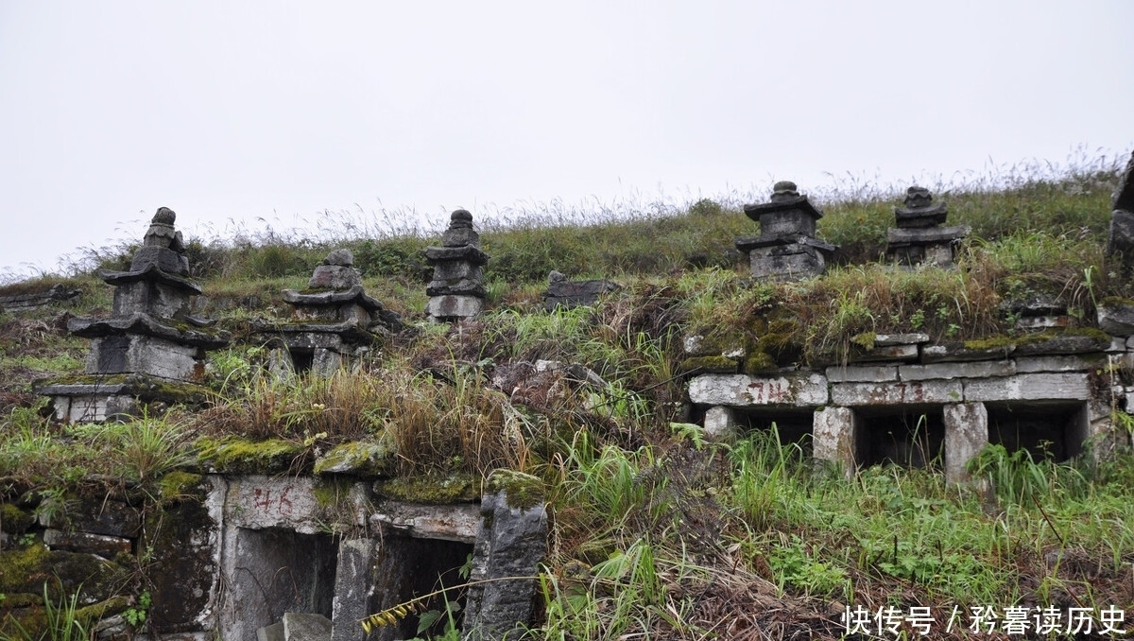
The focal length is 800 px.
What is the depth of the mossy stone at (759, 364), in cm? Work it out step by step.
Endpoints: (744, 366), (778, 366)
Actual size ≈ 27.0 cm
Size in the image = 778 - 744 = 34 px
Distance from the camera = focal length · actual size / size in the image = 800 · 27.0 / 34 = 635.3 cm
